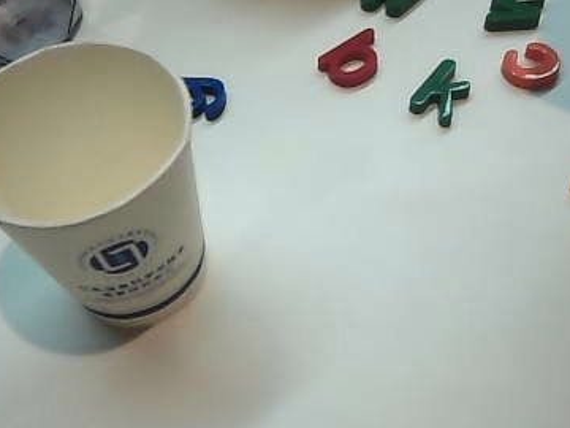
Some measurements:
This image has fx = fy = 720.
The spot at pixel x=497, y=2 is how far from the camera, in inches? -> 13.4 inches
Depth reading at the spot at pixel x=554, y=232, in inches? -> 10.9 inches
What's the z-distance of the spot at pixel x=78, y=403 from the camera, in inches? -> 10.0 inches
